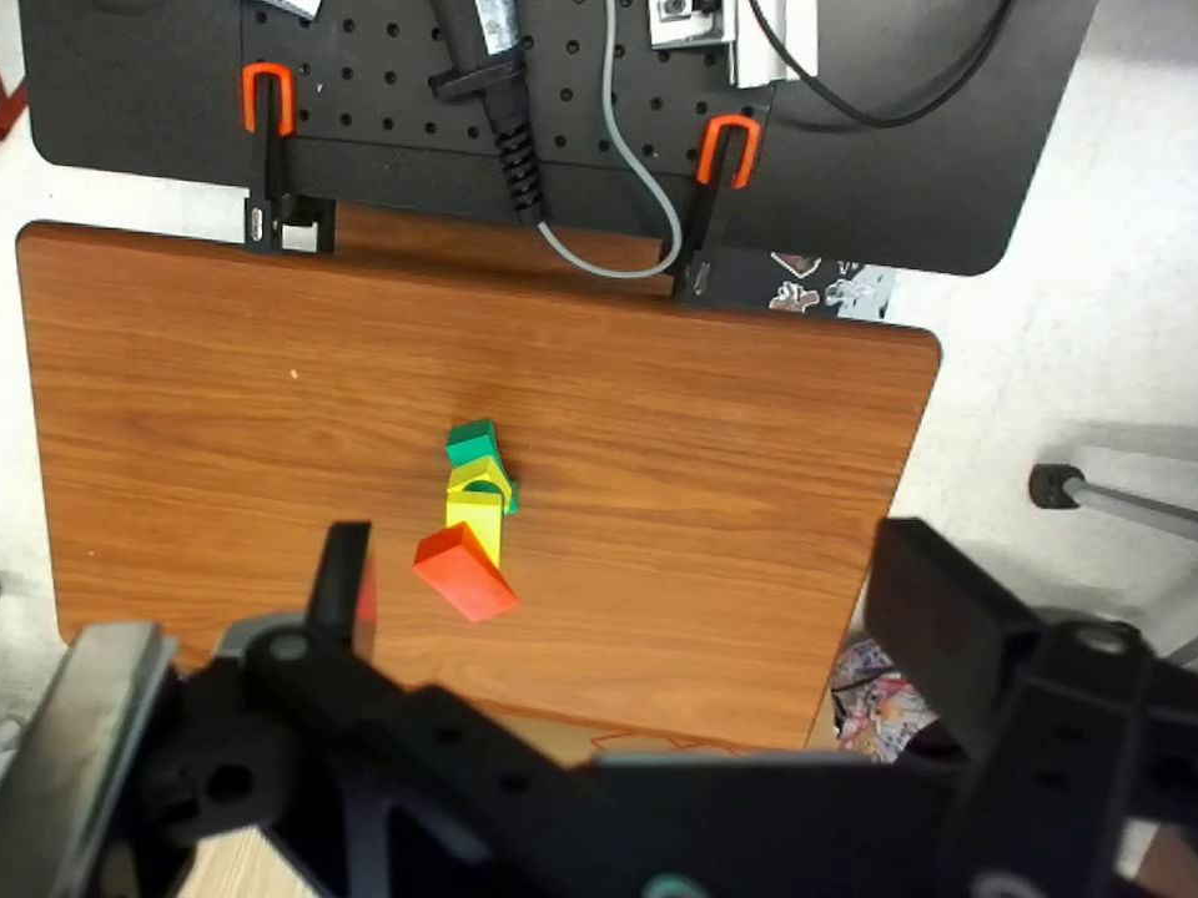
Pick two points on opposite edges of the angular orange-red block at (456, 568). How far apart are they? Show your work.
Actual span ≈ 5.6 cm
Edge pixels: (433, 535), (489, 617)
Apparent span = √((489 − 433)² + (617 − 535)²) = 99 px
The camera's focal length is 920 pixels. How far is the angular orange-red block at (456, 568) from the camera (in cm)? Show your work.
Depth = focal length × actual span / apparent span = 920 × 5.6 / 99 = 52.0 cm
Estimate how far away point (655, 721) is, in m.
0.712
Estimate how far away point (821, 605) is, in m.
0.646
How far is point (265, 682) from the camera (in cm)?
10.7
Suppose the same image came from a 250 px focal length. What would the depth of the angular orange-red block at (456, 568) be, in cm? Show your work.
Depth = focal length × actual span / apparent span = 250 × 5.6 / 99 = 14.1 cm
